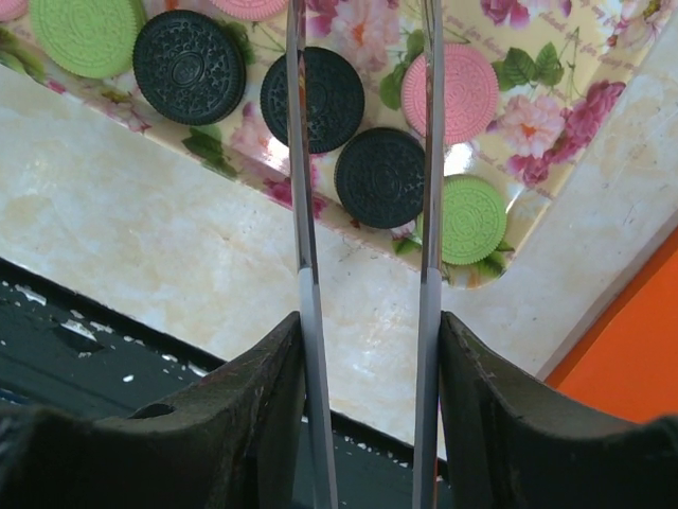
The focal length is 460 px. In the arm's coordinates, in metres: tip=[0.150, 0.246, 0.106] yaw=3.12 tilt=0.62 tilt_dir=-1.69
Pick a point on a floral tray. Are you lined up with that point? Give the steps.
Floral tray: at (563, 47)
Spot straight below the gripper: (365, 251)
Gap right in the picture ≈ 0.092 m
Gap up in the picture ≈ 0.100 m
Picture right, in the arm's axes = (cos(yaw), sin(yaw)) = (cos(3.12), sin(3.12)) = (-1.000, 0.022)
Picture up, in the arm's axes = (-sin(yaw), cos(yaw)) = (-0.022, -1.000)
Move = gap right × picture right + gap up × picture up = 0.092 × (-1.000, 0.022) + 0.100 × (-0.022, -1.000) = (-0.094, -0.098) m
Goal = tip + move = (0.150, 0.246) + (-0.094, -0.098) = (0.056, 0.148) m
Length of the move = √((-0.094)² + (-0.098)²) = 0.136 m
Lined up (within 0.02 m)? 0.136 ≥ 0.02, so no
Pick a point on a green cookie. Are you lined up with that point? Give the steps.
Green cookie: at (85, 29)
Spot straight below the gripper: (365, 251)
Gap right in the picture ≈ -0.118 m
Gap up in the picture ≈ 0.100 m
Picture right, in the arm's axes = (cos(yaw), sin(yaw)) = (cos(3.12), sin(3.12)) = (-1.000, 0.022)
Picture up, in the arm's axes = (-sin(yaw), cos(yaw)) = (-0.022, -1.000)
Move = gap right × picture right + gap up × picture up = -0.118 × (-1.000, 0.022) + 0.100 × (-0.022, -1.000) = (0.116, -0.103) m
Goal = tip + move = (0.150, 0.246) + (0.116, -0.103) = (0.266, 0.143) m
Length of the move = √(0.116² + (-0.103)²) = 0.155 m
Lined up (within 0.02 m)? 0.155 ≥ 0.02, so no
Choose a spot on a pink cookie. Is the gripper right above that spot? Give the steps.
Pink cookie: at (471, 85)
Spot straight below the gripper: (365, 251)
Gap right in the picture ≈ 0.048 m
Gap up in the picture ≈ 0.081 m
Picture right, in the arm's axes = (cos(yaw), sin(yaw)) = (cos(3.12), sin(3.12)) = (-1.000, 0.022)
Picture up, in the arm's axes = (-sin(yaw), cos(yaw)) = (-0.022, -1.000)
Move = gap right × picture right + gap up × picture up = 0.048 × (-1.000, 0.022) + 0.081 × (-0.022, -1.000) = (-0.050, -0.080) m
Goal = tip + move = (0.150, 0.246) + (-0.050, -0.080) = (0.100, 0.166) m
Length of the move = √((-0.050)² + (-0.080)²) = 0.094 m
Lined up (within 0.02 m)? 0.094 ≥ 0.02, so no
